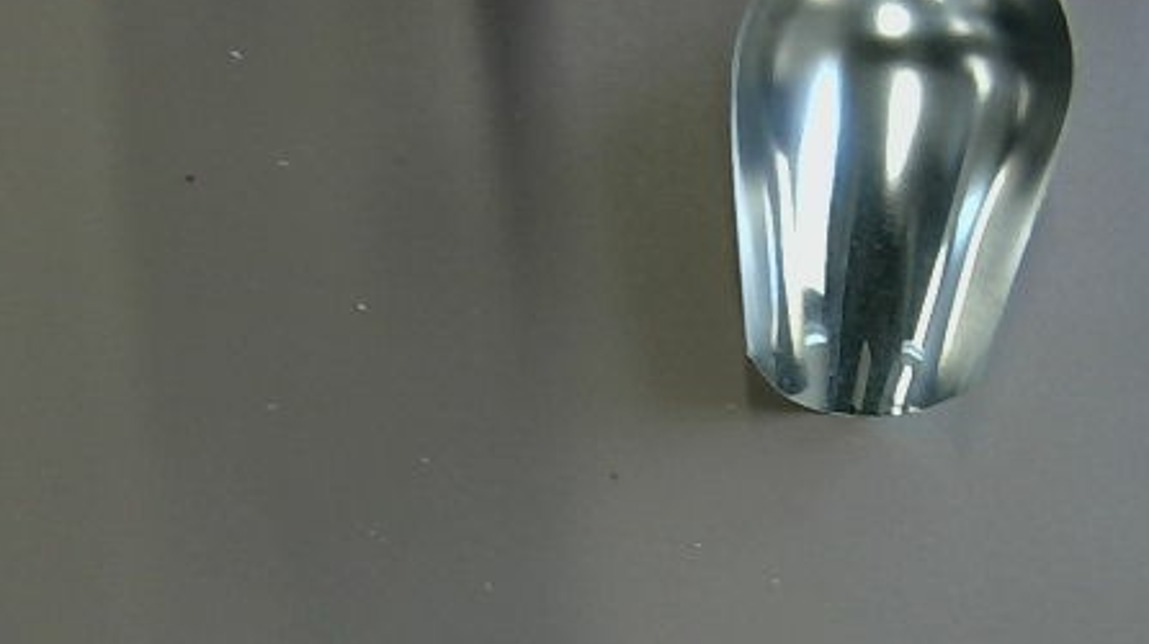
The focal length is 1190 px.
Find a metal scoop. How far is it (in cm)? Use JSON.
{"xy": [902, 60], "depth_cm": 35.3}
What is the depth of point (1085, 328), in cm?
37.2
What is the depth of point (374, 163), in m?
0.385
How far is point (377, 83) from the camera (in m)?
0.387
